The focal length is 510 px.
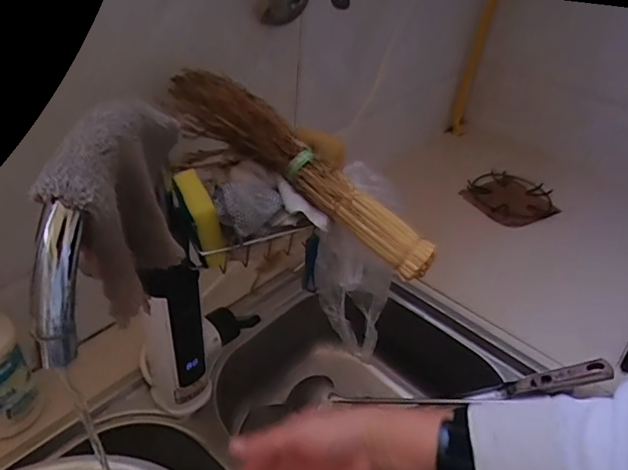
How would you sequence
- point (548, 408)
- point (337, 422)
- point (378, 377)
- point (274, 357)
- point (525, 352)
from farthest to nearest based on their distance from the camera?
point (274, 357) > point (378, 377) > point (525, 352) > point (337, 422) > point (548, 408)

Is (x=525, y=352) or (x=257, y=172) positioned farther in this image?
(x=525, y=352)

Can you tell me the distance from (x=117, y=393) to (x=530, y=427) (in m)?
0.451

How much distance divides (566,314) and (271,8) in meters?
0.932

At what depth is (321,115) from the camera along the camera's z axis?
1094 millimetres

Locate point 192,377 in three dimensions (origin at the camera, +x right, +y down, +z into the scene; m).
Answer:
(-0.131, 0.153, 0.550)

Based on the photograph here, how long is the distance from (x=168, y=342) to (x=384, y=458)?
0.767ft

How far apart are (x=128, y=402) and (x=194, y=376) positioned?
0.099 m

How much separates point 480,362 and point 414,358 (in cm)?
10.0

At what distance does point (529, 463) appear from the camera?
13.37 inches

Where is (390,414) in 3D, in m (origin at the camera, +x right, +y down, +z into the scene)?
(0.058, 0.137, 0.391)

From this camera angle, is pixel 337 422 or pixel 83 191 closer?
pixel 83 191

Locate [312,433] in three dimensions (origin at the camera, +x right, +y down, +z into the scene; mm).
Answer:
(-1, 152, 391)

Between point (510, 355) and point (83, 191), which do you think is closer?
point (83, 191)

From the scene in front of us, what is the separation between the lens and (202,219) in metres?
0.429

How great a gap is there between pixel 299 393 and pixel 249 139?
1.323ft

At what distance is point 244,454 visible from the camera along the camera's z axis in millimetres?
397

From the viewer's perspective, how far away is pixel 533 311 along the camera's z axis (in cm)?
114.4

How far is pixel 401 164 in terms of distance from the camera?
1220 millimetres

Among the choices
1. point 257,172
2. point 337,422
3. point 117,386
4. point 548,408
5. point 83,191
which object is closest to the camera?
point 83,191

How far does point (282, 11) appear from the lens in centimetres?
55.4

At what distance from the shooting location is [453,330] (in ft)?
2.293

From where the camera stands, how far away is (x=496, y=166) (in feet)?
3.867
